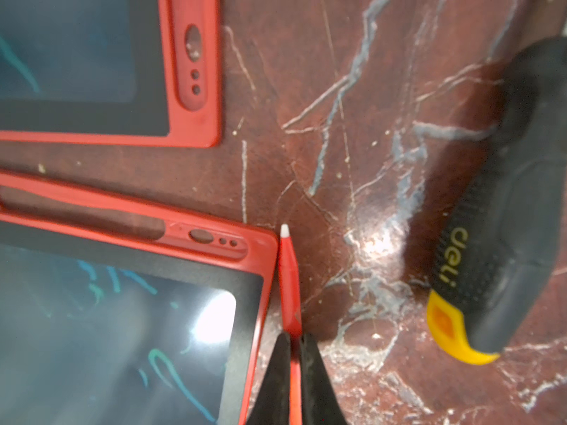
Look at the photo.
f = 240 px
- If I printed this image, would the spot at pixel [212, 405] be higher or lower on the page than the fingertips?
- Lower.
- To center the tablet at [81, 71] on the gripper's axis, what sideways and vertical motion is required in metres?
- Left 0.065 metres / up 0.090 metres.
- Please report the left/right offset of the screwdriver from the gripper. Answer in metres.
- Right 0.054 metres.
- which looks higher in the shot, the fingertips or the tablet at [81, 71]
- The tablet at [81, 71].
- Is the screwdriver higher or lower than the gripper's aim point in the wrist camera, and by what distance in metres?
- Up 0.053 metres.
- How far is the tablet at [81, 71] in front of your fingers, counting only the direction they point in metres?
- ~0.019 metres.
